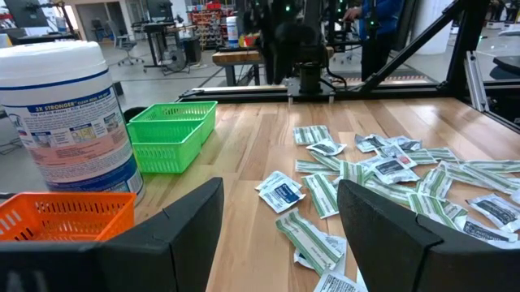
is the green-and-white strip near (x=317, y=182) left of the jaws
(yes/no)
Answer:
no
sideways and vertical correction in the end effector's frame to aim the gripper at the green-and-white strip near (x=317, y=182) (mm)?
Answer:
70 mm right / 124 mm down.
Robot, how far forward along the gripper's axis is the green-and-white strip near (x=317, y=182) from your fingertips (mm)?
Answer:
251 mm forward.
